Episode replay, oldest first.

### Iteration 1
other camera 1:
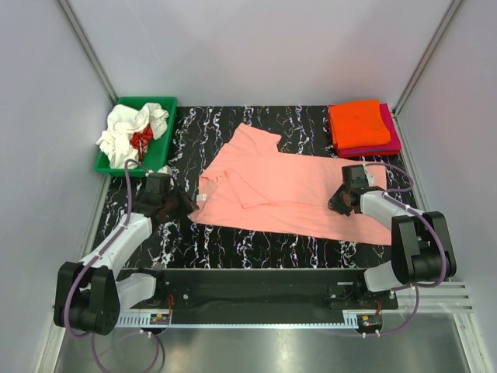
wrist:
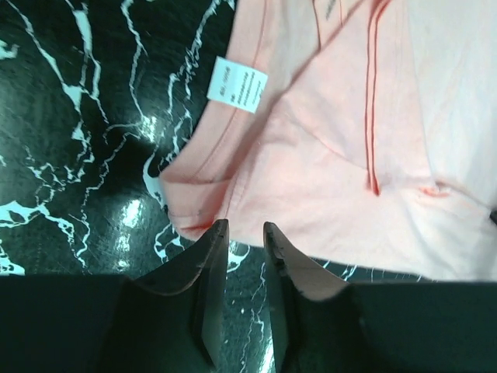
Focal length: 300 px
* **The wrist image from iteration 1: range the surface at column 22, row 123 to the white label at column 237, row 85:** 11.6 cm

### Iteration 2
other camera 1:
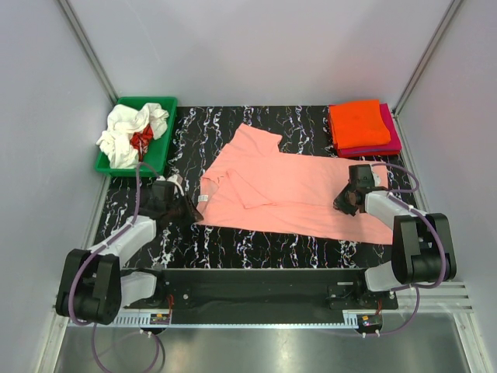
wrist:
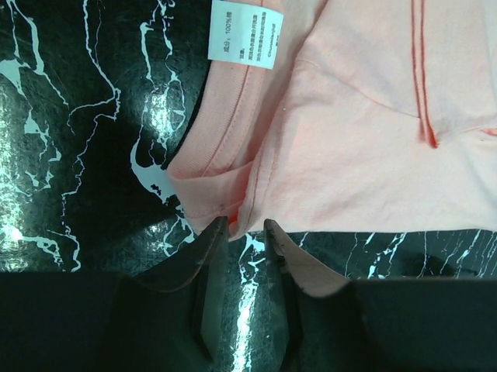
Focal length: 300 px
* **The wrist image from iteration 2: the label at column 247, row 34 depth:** 13.8 cm
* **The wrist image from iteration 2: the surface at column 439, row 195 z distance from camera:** 25.7 cm
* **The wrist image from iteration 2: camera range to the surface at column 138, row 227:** 14.9 cm
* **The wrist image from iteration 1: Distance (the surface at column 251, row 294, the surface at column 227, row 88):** 16.3 cm
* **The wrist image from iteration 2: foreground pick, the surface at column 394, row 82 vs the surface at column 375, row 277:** The surface at column 394, row 82
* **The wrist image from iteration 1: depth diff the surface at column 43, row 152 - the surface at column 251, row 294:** -10.1 cm
